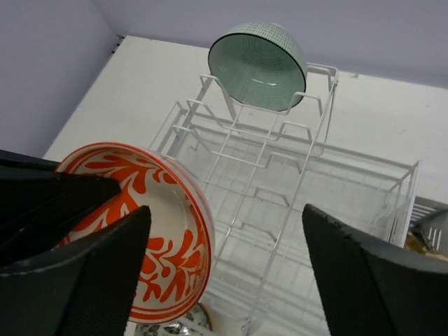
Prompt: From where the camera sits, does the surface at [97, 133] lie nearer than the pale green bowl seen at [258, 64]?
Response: no

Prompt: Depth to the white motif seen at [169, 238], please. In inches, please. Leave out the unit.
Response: 7.9

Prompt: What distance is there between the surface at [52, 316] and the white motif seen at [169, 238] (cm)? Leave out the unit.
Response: 13.3

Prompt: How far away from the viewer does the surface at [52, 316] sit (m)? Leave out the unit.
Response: 0.067

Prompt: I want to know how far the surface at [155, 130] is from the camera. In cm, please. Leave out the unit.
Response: 65.0

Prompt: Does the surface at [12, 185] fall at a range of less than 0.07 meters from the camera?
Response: no

